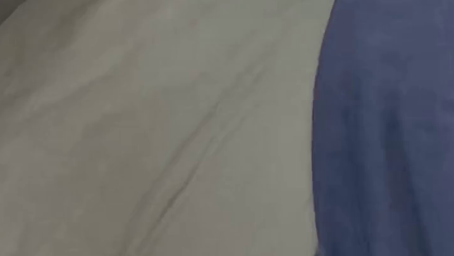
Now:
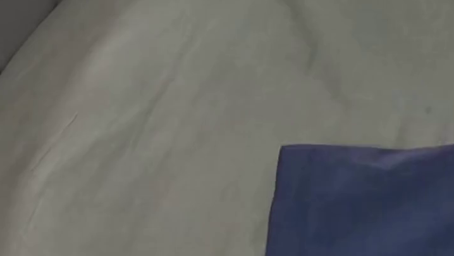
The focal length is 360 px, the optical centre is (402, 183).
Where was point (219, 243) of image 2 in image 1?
[276, 12]
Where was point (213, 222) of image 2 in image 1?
[272, 4]
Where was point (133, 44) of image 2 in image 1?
out of view
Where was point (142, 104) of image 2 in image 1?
out of view
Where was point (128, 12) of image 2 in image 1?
out of view
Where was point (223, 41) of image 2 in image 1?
out of view
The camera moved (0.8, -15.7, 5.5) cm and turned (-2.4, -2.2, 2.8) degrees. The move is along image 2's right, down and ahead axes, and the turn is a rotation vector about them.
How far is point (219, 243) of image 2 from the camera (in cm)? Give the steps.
In image 1: (276, 12)
Lens distortion: too large to triangulate
Depth by eye ≈ 17.0 cm
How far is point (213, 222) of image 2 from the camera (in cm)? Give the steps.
In image 1: (272, 4)
Lens distortion: too large to triangulate
Depth by eye ≈ 17.6 cm
